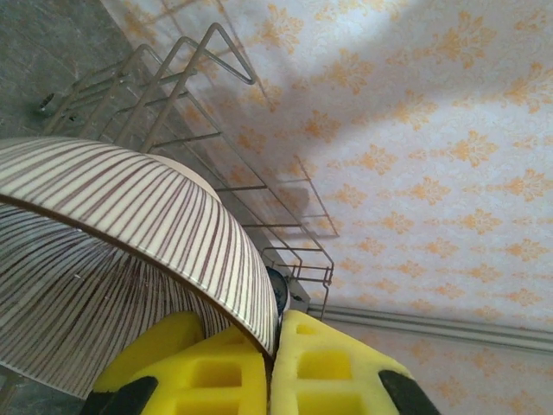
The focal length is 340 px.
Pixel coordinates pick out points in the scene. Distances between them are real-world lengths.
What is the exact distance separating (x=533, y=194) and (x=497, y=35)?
23.1 cm

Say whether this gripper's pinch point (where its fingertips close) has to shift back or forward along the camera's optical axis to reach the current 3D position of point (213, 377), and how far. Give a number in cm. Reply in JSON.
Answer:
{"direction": "back", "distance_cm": 2.2}

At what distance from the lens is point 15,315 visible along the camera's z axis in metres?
0.119

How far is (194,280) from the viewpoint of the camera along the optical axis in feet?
0.205

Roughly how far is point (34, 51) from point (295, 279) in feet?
2.133

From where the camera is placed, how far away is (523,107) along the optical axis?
371mm

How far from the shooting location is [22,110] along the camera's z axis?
14.35 inches

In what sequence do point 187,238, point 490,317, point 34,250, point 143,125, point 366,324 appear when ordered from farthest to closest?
point 366,324 → point 490,317 → point 143,125 → point 34,250 → point 187,238

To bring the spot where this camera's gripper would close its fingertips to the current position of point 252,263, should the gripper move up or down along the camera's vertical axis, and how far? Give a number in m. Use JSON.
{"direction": "up", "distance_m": 0.021}

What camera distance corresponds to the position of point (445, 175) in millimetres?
474

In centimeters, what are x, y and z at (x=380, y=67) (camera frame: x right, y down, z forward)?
(12.6, -16.3, 39.3)

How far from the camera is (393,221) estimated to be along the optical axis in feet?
1.919

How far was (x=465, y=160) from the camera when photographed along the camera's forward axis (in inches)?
17.56

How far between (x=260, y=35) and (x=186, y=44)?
0.367 ft

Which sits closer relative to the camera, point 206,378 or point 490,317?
point 206,378

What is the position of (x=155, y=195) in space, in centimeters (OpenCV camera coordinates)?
(-2.5, -0.3, 7.3)

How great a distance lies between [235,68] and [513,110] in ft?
1.118

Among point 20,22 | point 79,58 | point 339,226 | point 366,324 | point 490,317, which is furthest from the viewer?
point 366,324

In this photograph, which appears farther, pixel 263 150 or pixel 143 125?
pixel 263 150

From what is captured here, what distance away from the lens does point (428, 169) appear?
478mm

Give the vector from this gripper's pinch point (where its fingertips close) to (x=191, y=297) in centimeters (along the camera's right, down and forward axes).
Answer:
(-3.4, 0.2, 4.5)

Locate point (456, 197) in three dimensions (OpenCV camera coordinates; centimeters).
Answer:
(27.2, -1.6, 49.8)

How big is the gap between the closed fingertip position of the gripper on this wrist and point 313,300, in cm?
86.5

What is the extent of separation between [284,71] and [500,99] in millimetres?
253

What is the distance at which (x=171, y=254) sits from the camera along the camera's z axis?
0.063 meters

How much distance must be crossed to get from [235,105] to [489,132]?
0.339m

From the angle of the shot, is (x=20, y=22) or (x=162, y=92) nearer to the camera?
(x=20, y=22)
